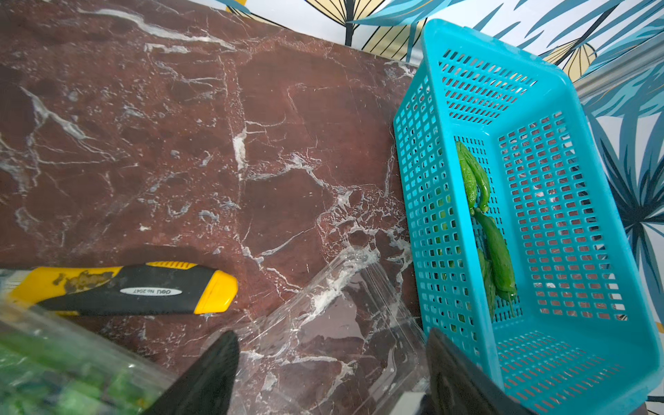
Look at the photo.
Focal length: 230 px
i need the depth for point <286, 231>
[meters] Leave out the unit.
0.235
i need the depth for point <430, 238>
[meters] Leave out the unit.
0.234
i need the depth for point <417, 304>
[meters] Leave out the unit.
0.272
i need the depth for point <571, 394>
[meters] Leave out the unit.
0.201
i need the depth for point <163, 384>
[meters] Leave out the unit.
0.165
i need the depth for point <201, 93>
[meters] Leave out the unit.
0.236
